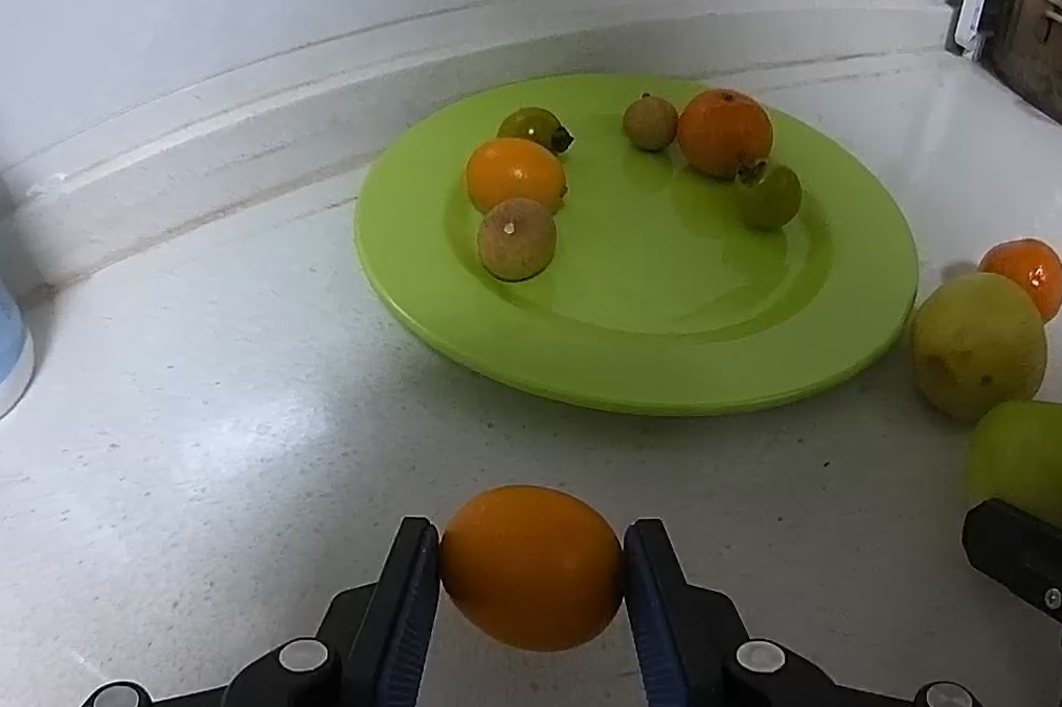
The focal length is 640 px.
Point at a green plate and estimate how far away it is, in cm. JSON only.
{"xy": [662, 308], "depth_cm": 21.5}
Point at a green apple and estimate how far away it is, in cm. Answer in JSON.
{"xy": [976, 336], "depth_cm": 15.9}
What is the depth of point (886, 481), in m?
0.172
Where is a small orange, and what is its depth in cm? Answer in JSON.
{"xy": [528, 562], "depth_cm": 10.5}
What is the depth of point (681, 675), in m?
0.074
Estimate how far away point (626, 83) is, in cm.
30.6
